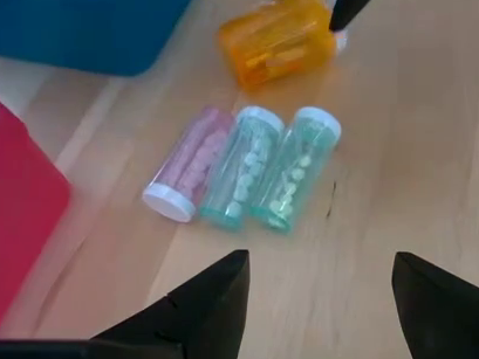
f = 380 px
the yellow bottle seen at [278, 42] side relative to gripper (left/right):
left
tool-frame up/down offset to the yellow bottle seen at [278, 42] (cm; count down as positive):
-7
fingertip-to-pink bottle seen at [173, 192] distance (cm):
10
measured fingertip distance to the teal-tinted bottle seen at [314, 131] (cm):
10
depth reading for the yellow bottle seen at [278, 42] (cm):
21
